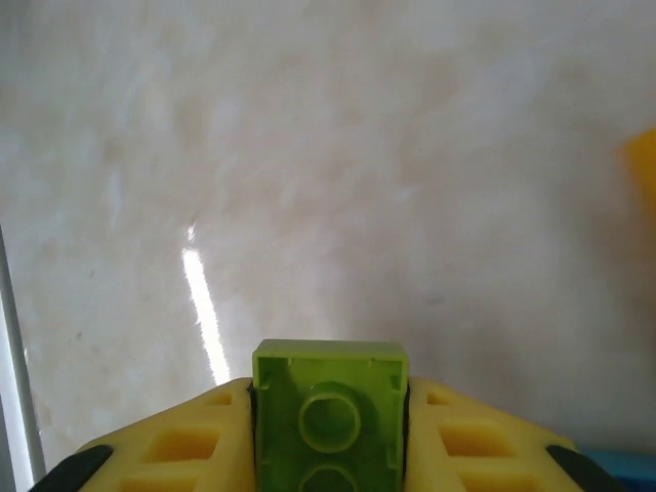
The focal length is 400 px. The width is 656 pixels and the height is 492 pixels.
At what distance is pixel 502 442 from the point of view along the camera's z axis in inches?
2.52

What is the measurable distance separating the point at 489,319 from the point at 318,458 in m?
0.103

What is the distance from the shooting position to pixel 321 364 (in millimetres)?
82

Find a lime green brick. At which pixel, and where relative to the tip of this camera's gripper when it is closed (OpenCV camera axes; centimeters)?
(330, 394), offset (0.0, -0.7, -1.5)

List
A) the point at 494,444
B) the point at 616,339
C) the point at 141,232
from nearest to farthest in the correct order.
1. the point at 494,444
2. the point at 616,339
3. the point at 141,232

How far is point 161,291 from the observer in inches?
6.79

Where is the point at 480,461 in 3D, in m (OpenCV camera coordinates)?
(0.022, 0.031, 0.058)

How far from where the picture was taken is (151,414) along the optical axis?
166mm

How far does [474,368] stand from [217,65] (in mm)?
171

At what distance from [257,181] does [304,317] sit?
0.201ft

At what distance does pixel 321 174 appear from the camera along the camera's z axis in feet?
0.564

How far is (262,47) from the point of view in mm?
182

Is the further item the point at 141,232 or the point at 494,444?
the point at 141,232

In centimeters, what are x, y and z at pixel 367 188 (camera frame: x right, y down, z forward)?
(1.6, -2.6, 16.9)

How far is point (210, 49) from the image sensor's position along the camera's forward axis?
0.185 metres

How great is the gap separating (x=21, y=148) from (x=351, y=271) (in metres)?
0.165

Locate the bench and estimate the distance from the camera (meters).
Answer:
(309, 154), 0.174 meters

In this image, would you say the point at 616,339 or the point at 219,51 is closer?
the point at 616,339

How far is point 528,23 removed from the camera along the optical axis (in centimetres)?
17.2
